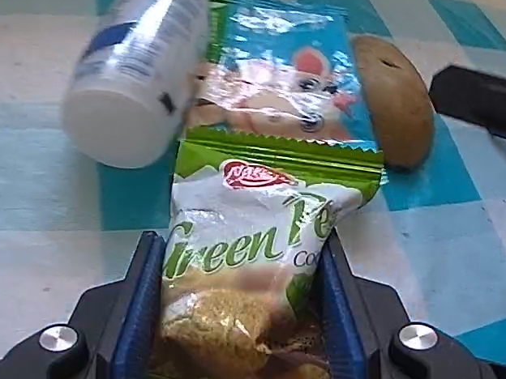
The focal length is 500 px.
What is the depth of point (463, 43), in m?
0.299
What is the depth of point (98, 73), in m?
0.149
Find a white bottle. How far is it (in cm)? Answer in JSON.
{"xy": [138, 76], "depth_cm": 15.1}
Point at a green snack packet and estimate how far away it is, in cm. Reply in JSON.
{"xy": [257, 287], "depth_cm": 10.1}
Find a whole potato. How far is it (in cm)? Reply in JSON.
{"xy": [397, 108], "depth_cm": 20.2}
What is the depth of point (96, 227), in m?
0.157
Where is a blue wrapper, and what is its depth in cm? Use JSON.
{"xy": [281, 84], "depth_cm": 20.3}
